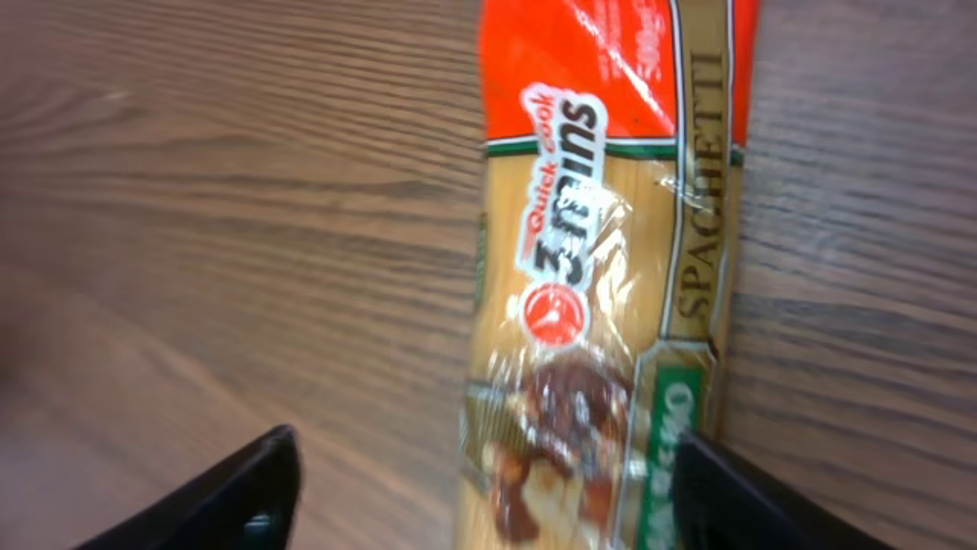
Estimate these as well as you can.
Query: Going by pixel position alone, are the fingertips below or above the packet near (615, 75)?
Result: below
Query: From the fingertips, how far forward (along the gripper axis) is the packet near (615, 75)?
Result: 0.065 m
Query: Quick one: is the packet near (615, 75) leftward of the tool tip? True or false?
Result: false
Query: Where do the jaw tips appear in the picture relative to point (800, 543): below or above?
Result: above
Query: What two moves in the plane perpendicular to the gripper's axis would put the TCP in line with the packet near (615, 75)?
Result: right: 0.034 m, up: 0.065 m
